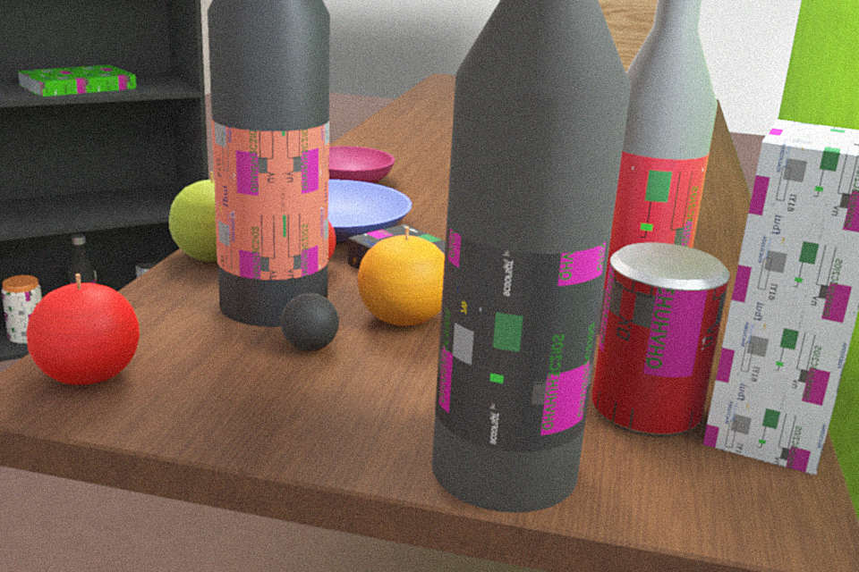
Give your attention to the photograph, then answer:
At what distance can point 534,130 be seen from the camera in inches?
16.76

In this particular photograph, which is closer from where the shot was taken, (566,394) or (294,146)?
(566,394)

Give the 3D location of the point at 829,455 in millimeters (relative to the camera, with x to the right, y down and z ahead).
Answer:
(255, 108, 581)

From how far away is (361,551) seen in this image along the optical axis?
1592 mm

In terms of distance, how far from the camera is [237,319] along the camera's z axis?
71.6 centimetres

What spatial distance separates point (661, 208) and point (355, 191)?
1.316 ft

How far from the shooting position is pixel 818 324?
0.53m

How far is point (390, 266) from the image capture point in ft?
2.26

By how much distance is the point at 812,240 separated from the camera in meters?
0.51

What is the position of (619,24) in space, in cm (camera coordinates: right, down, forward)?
(54.6, -75.1, 261.5)

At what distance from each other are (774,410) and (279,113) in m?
0.39

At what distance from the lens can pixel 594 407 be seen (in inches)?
24.16

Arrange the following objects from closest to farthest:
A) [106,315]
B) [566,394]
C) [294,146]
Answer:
[566,394] < [106,315] < [294,146]

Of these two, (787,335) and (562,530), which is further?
(787,335)

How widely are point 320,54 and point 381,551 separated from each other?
1.13 metres

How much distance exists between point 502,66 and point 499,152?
0.131 ft

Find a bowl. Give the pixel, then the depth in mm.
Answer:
(359, 162), 1119 mm

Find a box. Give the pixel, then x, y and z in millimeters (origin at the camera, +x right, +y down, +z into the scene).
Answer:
(791,299), at (210, 8, 529)

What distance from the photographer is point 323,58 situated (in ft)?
2.17
